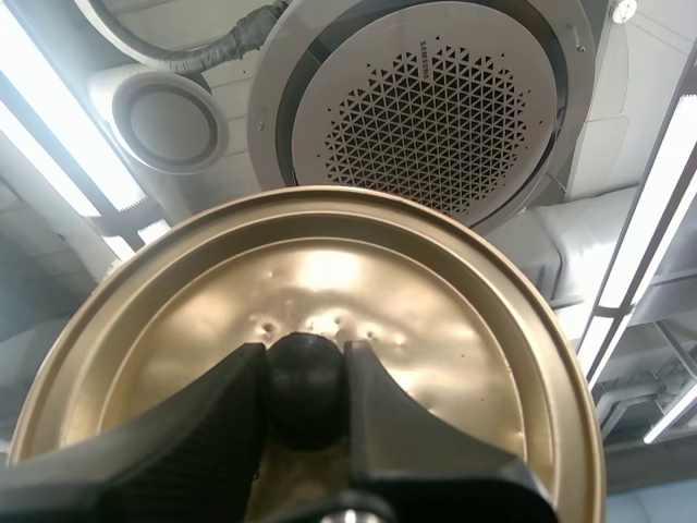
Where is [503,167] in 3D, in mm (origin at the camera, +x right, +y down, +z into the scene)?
(467, -296, 1340)

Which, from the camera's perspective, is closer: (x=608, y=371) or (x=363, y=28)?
(x=363, y=28)

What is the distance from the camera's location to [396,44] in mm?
1004

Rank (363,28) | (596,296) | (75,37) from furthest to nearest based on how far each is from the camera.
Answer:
(596,296), (75,37), (363,28)

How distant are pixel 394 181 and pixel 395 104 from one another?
25.7 cm

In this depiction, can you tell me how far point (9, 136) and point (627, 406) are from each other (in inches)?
189.77

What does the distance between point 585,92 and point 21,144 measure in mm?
1526

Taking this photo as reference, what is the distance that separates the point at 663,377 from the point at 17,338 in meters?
5.06

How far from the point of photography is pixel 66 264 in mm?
2321

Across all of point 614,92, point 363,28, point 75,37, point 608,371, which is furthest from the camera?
point 608,371

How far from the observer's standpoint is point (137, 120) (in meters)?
1.18

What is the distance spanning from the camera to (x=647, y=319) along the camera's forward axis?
2.49m

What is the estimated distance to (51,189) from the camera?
1352 millimetres

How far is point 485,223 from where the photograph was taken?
1.55 meters

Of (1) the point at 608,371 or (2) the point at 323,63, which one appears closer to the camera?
(2) the point at 323,63

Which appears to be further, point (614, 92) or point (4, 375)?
point (4, 375)

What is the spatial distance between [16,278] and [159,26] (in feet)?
6.29

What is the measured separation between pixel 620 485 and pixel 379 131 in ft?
16.57

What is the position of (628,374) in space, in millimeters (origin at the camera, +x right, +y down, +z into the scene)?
(2569, 1073, 3953)

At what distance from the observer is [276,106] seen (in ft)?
3.58

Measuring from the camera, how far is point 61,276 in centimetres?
238.6

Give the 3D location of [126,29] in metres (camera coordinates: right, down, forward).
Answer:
(-0.651, -0.654, 1.188)

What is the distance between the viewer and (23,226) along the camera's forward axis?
211.8cm
